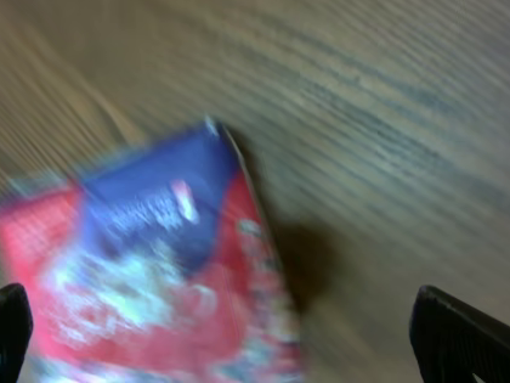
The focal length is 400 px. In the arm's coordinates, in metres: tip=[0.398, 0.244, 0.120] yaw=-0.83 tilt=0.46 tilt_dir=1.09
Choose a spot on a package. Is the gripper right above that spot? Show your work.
Package: at (137, 251)
Spot straight below the gripper: (249, 243)
Error right in the picture ≈ -0.051 m
Error up in the picture ≈ -0.005 m
Picture right, in the arm's axes = (cos(yaw), sin(yaw)) = (cos(-0.83), sin(-0.83)) = (0.675, -0.738)
Picture up, in the arm's axes = (-sin(yaw), cos(yaw)) = (0.738, 0.675)
Move = error right × picture right + error up × picture up = -0.051 × (0.675, -0.738) + (-0.005) × (0.738, 0.675) = (-0.038, 0.034) m
Goal = tip + move = (0.398, 0.244) + (-0.038, 0.034) = (0.360, 0.278) m
Length of the move = √((-0.038)² + 0.034²) = 0.051 m
Lined up (within 0.02 m)? 0.051 ≥ 0.02, so no
